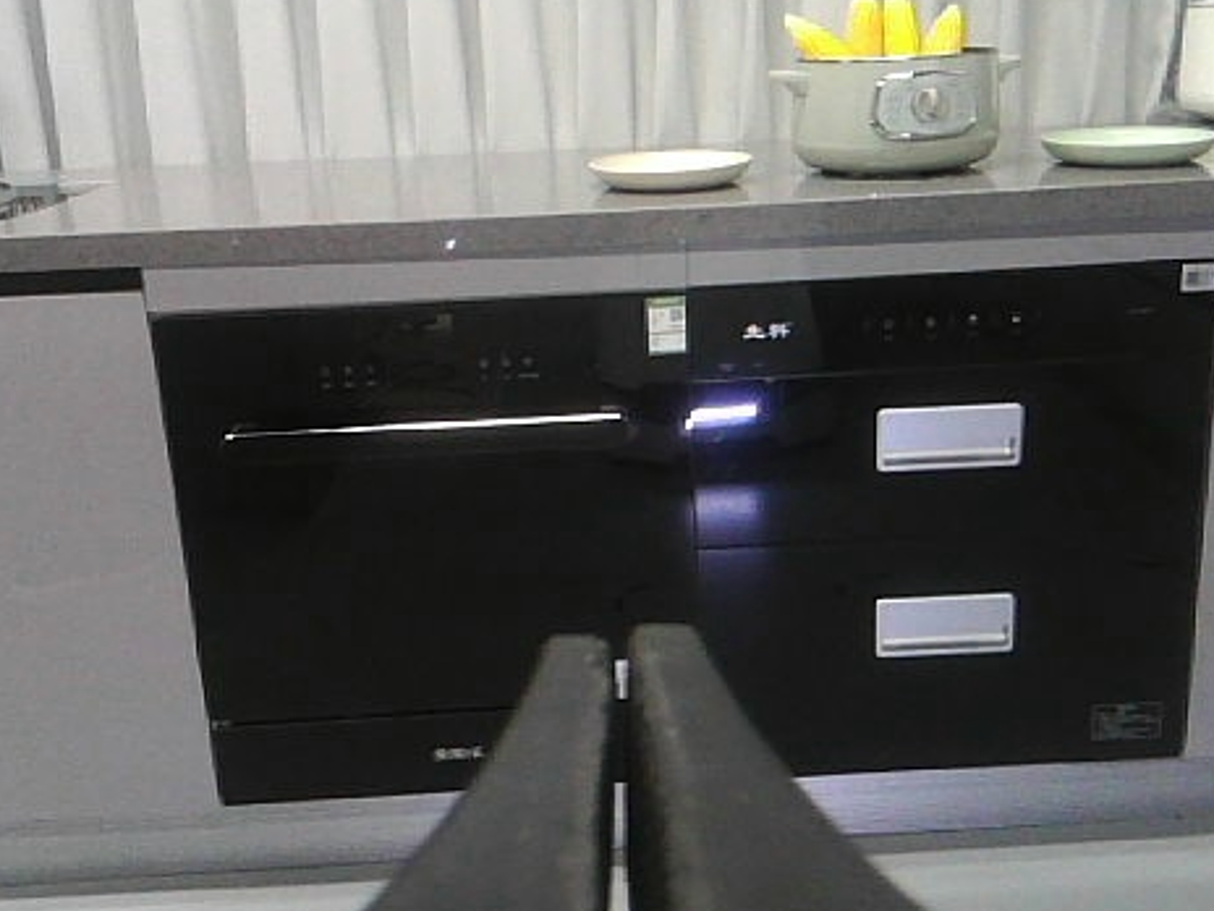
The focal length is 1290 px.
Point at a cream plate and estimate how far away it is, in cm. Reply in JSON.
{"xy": [671, 166], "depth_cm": 159.7}
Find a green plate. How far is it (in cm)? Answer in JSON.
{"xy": [1128, 145], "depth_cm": 147.0}
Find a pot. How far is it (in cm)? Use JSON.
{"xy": [901, 113], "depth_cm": 145.0}
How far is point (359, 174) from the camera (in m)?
1.795
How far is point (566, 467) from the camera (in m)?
1.461
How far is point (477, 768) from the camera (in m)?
1.563
